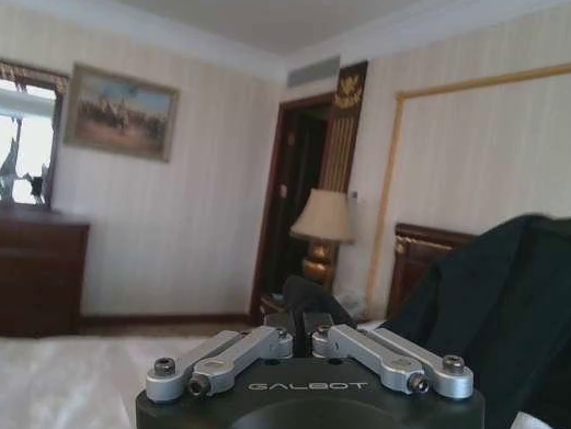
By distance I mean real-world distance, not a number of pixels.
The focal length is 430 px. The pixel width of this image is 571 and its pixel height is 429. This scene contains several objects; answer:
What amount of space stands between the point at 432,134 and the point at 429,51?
498 millimetres

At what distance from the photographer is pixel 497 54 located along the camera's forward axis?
211.2 cm

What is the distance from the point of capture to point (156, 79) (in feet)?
10.601

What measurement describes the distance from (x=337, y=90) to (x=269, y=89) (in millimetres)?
852

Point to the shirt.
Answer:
[516, 316]

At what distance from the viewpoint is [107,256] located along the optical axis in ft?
10.457

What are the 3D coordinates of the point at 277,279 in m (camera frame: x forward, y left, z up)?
(3.804, 0.070, -0.569)

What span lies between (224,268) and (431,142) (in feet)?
6.754

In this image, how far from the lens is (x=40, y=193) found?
2.878m

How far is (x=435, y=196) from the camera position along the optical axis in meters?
2.303

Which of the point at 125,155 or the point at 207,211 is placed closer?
the point at 125,155

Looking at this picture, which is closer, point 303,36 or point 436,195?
point 436,195

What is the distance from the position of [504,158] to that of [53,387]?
198.6 centimetres

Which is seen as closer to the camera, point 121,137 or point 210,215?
point 121,137

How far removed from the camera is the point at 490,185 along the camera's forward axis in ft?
6.715

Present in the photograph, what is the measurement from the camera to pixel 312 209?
104.82 inches

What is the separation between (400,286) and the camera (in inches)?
93.29

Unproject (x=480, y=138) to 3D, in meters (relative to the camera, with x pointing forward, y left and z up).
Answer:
(2.121, -0.942, 0.366)
